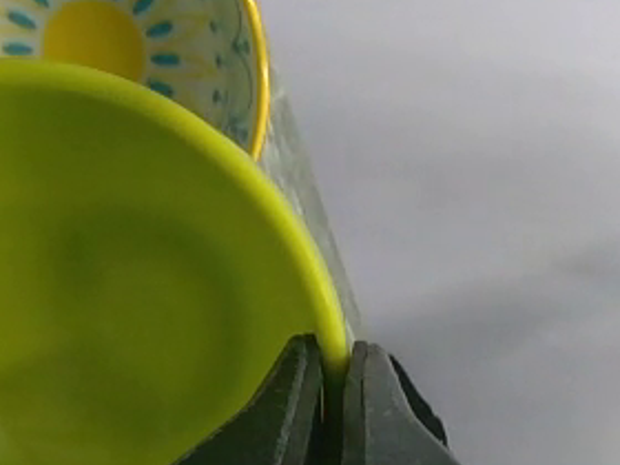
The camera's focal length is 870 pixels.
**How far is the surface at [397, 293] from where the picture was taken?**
about 72.0 centimeters

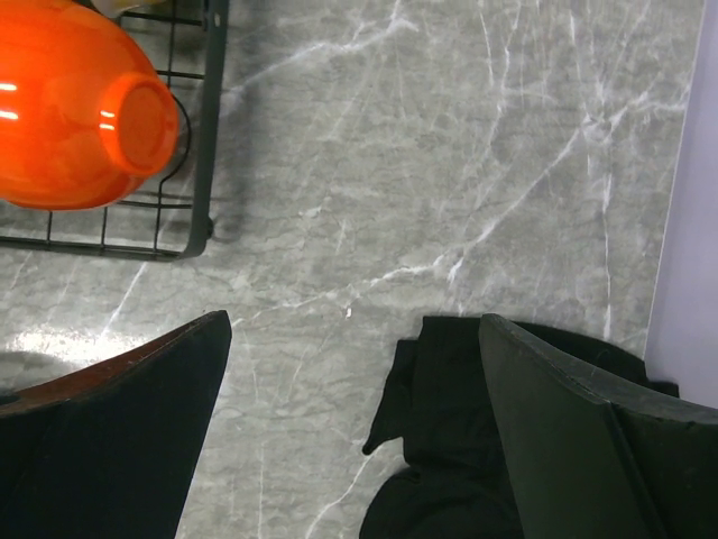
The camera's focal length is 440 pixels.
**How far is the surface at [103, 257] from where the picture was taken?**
about 32.9 centimeters

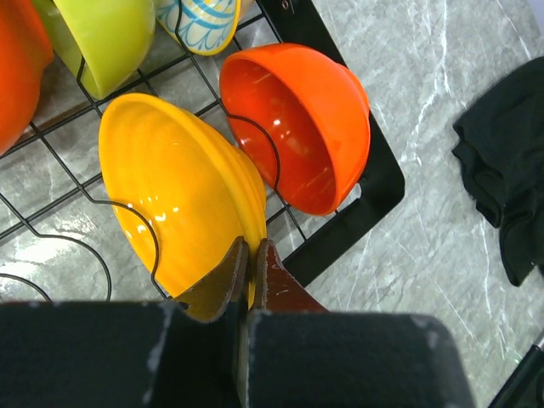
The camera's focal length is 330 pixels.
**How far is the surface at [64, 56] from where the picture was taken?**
about 20.3 centimeters

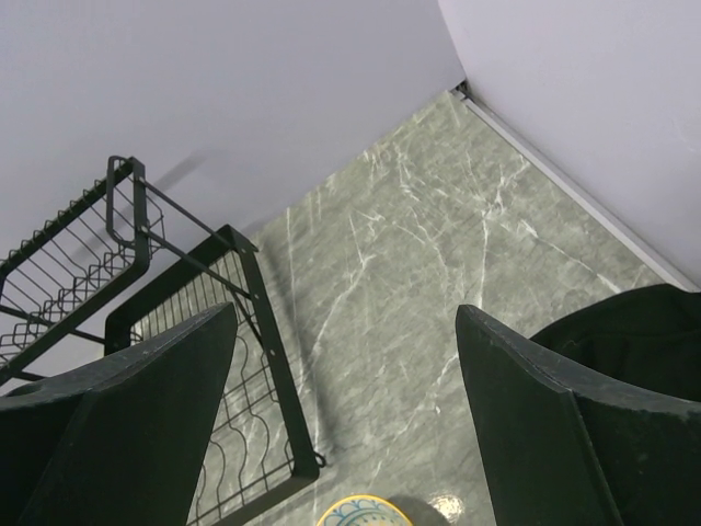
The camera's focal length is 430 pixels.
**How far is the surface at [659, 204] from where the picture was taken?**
about 40.8 centimeters

